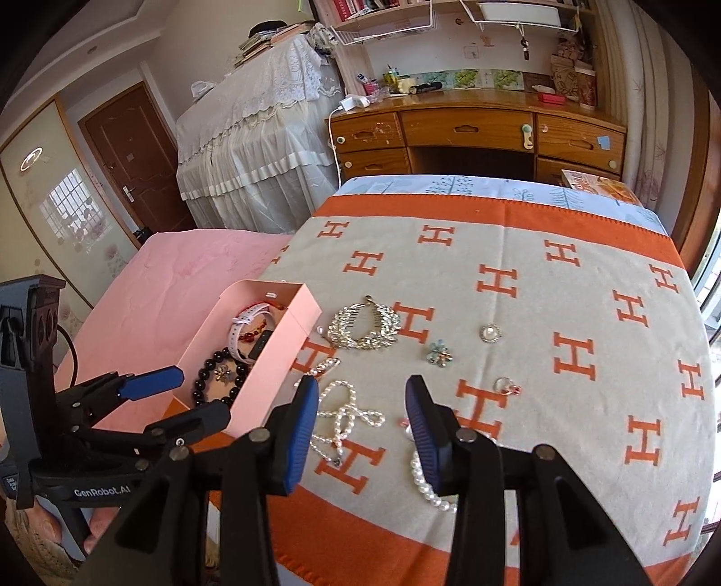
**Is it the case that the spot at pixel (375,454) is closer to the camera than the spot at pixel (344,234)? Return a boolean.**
True

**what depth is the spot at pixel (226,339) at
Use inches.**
The spot at pixel (226,339) sits about 13.6 inches away.

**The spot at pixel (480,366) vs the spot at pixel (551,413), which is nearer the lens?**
The spot at pixel (551,413), I think.

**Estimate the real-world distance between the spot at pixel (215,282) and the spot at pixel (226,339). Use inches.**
My estimate is 17.8 inches.

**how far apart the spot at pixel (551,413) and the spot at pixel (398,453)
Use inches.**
My estimate is 5.2 inches.

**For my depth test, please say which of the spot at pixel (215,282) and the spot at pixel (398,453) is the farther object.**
The spot at pixel (215,282) is deeper.

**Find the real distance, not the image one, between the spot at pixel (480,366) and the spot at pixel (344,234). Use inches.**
I'd say 11.5 inches.

